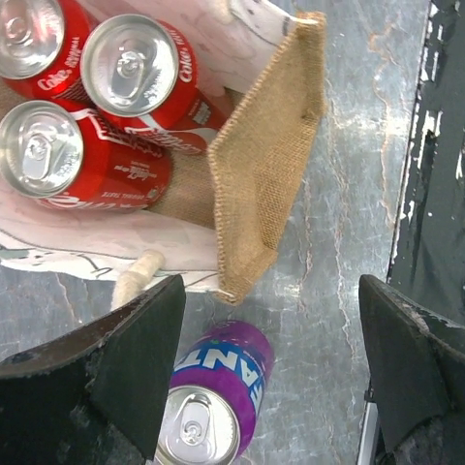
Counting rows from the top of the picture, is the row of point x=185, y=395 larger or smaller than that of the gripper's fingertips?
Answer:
larger
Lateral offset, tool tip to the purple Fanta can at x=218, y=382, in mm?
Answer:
left by 30 millimetres
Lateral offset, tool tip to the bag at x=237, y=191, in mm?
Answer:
left by 15 millimetres
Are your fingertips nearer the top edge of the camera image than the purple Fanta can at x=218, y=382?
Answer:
yes
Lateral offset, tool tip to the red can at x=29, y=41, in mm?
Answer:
left by 129 millimetres
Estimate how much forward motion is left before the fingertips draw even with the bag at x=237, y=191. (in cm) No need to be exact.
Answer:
5 centimetres
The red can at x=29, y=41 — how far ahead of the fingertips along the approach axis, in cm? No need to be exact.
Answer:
13 centimetres
